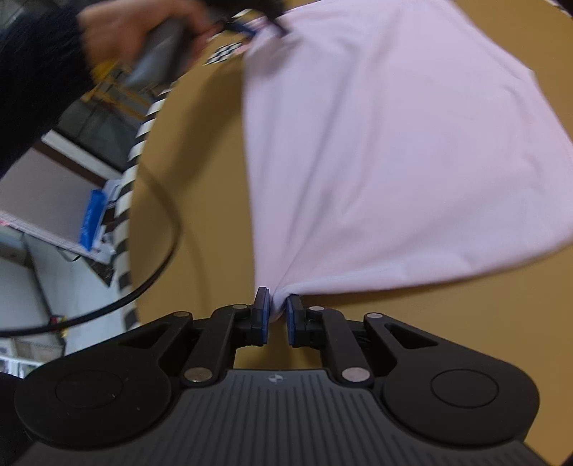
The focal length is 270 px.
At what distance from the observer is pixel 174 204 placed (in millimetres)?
246

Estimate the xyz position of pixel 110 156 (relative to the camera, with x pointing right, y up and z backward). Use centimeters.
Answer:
(-112.5, 54.3, -144.6)

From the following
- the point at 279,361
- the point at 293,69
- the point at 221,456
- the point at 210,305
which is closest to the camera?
the point at 221,456

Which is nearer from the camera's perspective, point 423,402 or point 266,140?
point 423,402

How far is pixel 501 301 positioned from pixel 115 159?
6.346ft

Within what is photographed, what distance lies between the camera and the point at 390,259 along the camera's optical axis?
13.2 cm

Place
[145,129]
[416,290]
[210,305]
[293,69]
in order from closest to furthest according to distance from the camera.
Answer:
[416,290] < [210,305] < [293,69] < [145,129]

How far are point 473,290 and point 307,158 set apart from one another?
0.135 m

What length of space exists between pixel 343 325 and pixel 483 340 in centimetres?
10.1

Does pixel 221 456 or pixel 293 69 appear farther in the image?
pixel 293 69

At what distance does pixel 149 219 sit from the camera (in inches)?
10.14

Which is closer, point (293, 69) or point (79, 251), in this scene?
point (293, 69)

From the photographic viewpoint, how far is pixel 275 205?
17.2 cm

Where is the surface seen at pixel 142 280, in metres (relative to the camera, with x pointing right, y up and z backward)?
(-0.134, -0.041, -0.233)

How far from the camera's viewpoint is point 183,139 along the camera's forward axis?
0.279 meters

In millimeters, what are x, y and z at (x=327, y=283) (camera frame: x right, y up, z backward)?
(24, -23, -135)

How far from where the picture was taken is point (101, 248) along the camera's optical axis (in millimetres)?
1244

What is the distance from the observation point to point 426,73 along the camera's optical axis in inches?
6.68

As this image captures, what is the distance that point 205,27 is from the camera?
0.162 meters

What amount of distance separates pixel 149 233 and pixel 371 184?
217 mm

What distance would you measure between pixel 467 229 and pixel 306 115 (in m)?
0.139

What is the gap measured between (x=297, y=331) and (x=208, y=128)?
245 millimetres

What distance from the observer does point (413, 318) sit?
0.131 m
